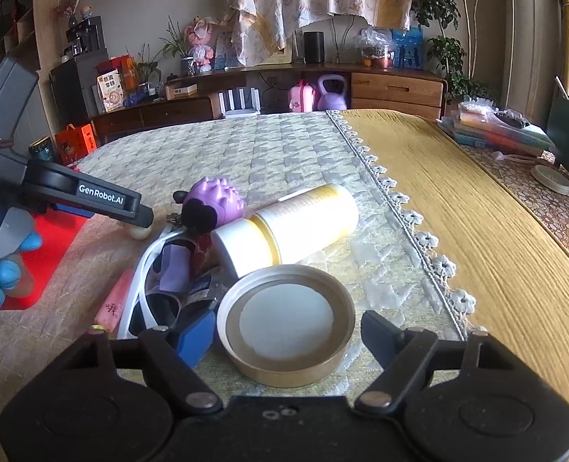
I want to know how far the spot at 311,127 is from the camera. It's about 489 millimetres away.
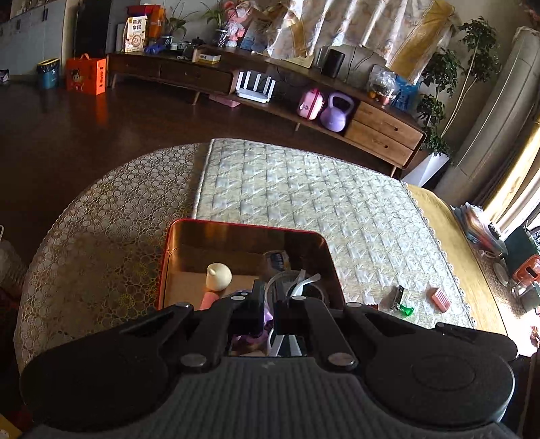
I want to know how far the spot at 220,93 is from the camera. It's about 1560 millimetres away.
